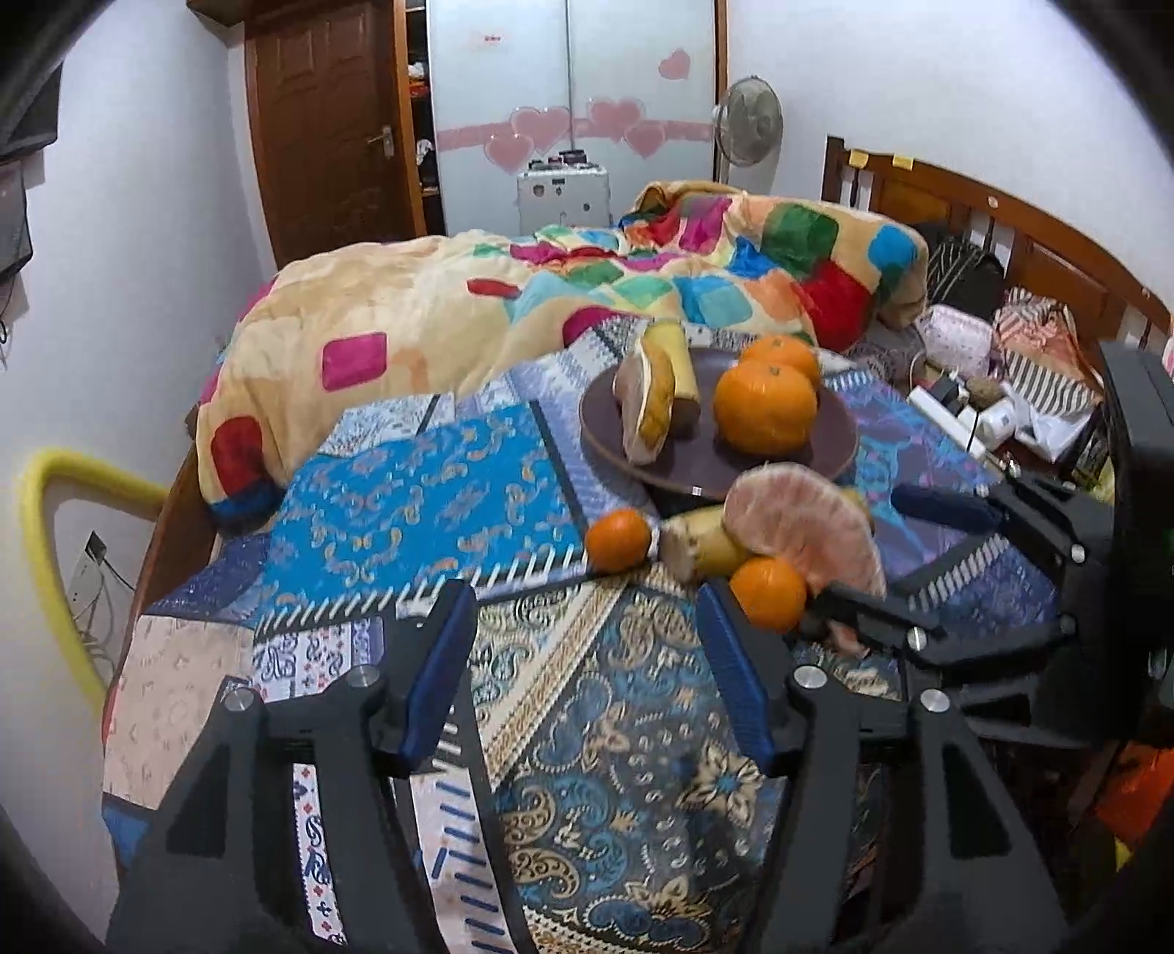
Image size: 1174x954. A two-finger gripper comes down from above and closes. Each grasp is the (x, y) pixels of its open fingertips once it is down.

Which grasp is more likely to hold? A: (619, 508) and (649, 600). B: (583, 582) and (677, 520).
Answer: A

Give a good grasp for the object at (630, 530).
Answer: [[612, 504], [623, 611]]

